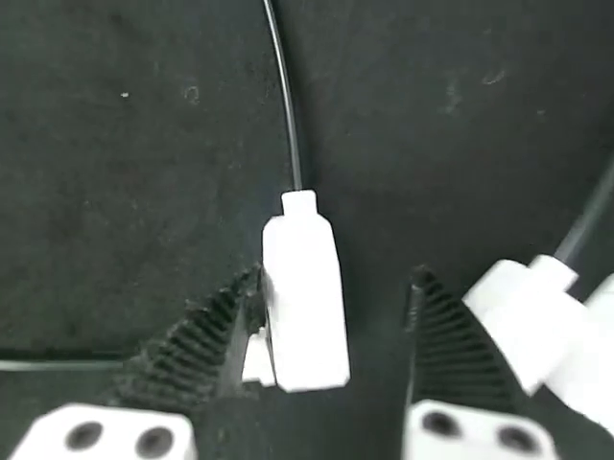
(1) Tell me the distance from the viewpoint to the spot at (581, 260).
Solution: Approx. 15.0 cm.
(2) What's the distance to the spot at (498, 57) from the camera position?
Solution: Approx. 13.3 cm.
(3) What's farther from the viewpoint: the spot at (117, 113) or the spot at (176, 337)?
Solution: The spot at (117, 113).
(4) Compute the depth of the spot at (434, 165) in camera coordinates.
Solution: Approx. 13.9 cm.
(5) camera to the spot at (590, 279) distance pls
Solution: Approx. 15.2 cm.
(6) how far away is the spot at (519, 42) from the camera in this shot
Solution: Approx. 13.2 cm.
(7) Give the 3D distance separating the spot at (176, 337) and the spot at (590, 279).
Solution: Approx. 13.9 cm.
